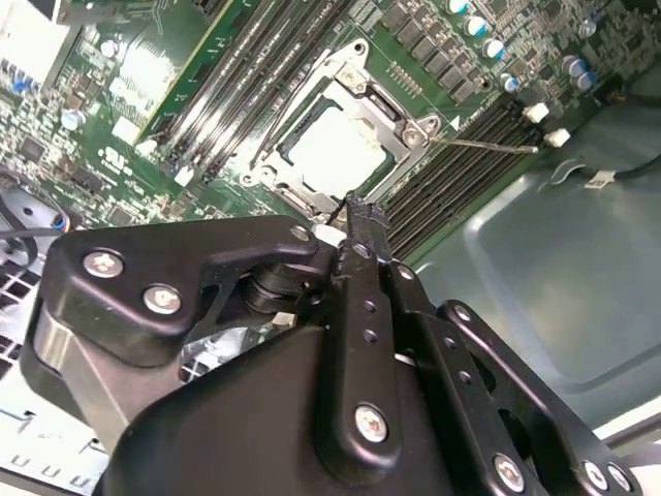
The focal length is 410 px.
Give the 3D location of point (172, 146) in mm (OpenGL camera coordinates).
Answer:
(-84, 54, -222)

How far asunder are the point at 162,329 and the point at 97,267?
16mm

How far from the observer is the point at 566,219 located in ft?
0.670

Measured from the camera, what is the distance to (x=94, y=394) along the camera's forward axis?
6.4cm

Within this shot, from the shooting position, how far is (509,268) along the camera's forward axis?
0.213m

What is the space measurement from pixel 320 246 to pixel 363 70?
0.123 metres

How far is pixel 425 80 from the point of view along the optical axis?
8.32 inches

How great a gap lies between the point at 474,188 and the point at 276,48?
136mm

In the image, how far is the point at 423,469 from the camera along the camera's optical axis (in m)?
0.067

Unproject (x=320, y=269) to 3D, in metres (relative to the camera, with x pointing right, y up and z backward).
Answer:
(-0.002, -0.006, -0.113)

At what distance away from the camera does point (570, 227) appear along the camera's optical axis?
0.199m

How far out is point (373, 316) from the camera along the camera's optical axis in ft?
0.293

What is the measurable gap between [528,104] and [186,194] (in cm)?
19.4

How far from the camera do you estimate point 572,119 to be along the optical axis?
223 millimetres

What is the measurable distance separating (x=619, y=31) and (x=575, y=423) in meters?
0.202

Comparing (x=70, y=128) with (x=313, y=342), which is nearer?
(x=313, y=342)

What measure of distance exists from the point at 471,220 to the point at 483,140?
51mm

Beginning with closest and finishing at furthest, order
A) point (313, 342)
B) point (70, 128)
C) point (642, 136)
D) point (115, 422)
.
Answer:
point (115, 422) < point (313, 342) < point (642, 136) < point (70, 128)

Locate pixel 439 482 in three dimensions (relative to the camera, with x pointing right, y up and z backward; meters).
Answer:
(0.018, -0.038, -0.066)

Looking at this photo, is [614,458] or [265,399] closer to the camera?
[265,399]

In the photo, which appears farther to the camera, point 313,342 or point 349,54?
point 349,54

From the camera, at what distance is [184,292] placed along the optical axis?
7.3 cm

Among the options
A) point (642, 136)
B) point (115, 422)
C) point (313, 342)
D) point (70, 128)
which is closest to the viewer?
point (115, 422)
